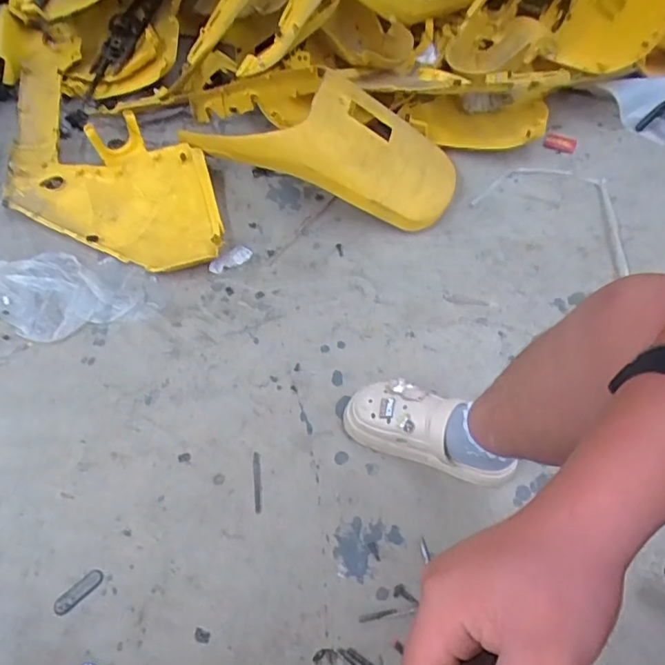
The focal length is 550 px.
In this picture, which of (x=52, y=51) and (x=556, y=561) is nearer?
(x=556, y=561)

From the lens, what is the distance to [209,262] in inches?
41.88

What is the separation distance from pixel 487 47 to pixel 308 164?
80.7cm

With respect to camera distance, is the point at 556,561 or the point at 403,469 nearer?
the point at 556,561

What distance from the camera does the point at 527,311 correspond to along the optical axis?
102.6 cm

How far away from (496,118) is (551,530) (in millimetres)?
1241

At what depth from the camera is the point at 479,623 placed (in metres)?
0.236

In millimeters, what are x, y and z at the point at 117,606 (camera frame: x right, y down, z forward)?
(-295, 376, 751)

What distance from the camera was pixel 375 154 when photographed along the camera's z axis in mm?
1047

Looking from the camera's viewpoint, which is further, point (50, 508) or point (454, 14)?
point (454, 14)

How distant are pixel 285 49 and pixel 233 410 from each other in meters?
0.920

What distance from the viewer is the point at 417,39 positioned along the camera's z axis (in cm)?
141.9

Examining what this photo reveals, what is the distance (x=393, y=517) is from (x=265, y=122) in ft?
2.996

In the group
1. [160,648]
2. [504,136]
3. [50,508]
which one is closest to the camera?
[160,648]

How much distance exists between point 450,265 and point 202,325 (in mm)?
493

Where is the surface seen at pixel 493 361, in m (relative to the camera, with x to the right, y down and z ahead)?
(0.283, 0.051, 0.960)

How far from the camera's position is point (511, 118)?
128.3cm

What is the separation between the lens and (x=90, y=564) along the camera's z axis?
30.73 inches

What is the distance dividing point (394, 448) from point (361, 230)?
466mm

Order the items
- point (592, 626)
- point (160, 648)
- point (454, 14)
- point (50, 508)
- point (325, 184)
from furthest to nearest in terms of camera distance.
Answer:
point (454, 14), point (325, 184), point (50, 508), point (160, 648), point (592, 626)

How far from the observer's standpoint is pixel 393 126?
1119mm

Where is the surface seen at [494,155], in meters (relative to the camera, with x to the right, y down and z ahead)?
(0.381, -0.415, 1.282)

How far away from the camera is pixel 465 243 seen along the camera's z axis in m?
1.109
